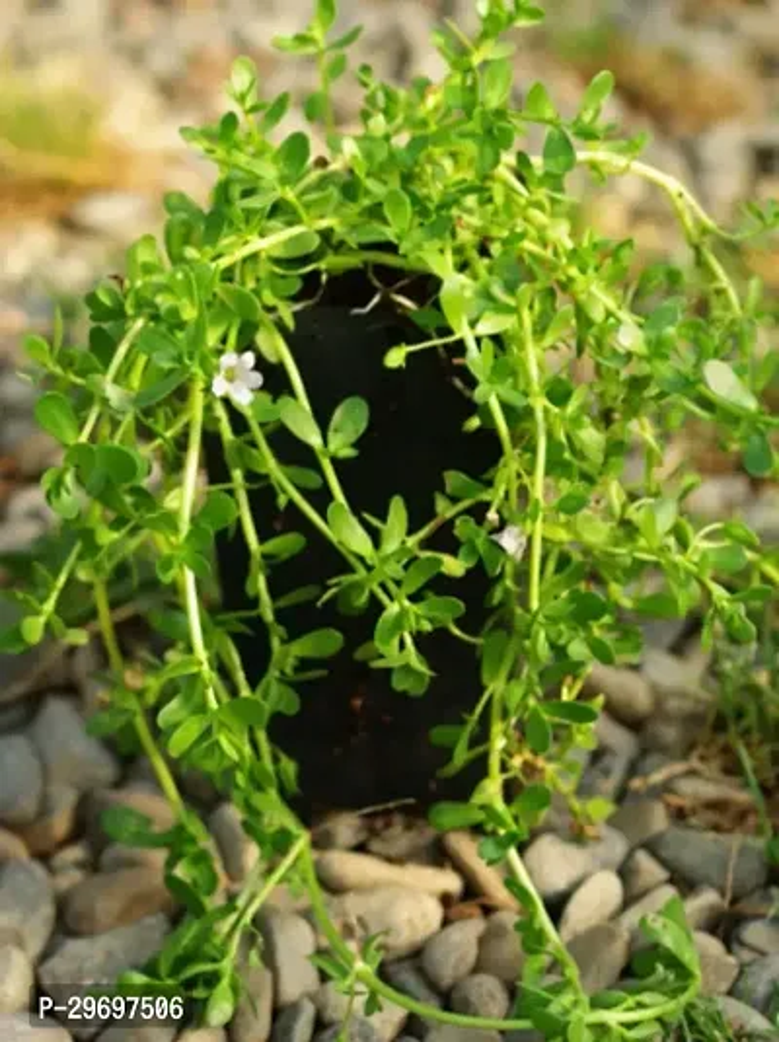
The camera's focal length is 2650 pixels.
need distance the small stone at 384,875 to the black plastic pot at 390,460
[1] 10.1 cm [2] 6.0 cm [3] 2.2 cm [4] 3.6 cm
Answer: 1
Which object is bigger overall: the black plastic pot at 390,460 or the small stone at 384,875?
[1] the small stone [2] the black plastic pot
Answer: 2
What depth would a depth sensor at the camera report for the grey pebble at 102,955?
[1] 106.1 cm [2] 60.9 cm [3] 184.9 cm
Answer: 2
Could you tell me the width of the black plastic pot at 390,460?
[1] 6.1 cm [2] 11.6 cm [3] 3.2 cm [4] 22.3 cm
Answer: 1
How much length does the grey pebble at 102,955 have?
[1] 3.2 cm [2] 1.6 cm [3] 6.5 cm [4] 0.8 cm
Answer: 1
